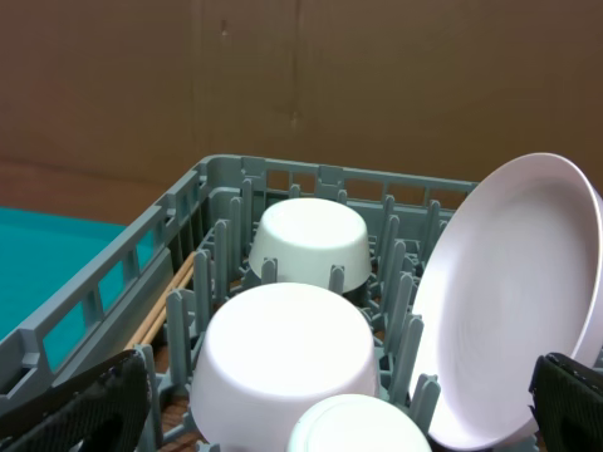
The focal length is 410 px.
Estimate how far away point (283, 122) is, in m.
0.580
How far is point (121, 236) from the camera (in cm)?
30.0
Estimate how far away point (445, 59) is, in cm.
52.2
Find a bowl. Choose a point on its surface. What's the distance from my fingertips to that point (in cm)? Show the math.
Where the fingertips would meet: at (339, 373), depth ~ 9.5 cm
Bowl: at (287, 353), depth ~ 22.3 cm
Ahead = object depth - fingertip depth = 22.3 - 9.5 = 12.8 cm
Right of the fingertips ~ -2.9 cm
Down from the fingertips ~ 3.6 cm
Straight-line distance = sqrt(ahead**2 + right**2 + down**2) = sqrt(12.8**2 + (-2.9)**2 + 3.6**2) = 13.6 cm
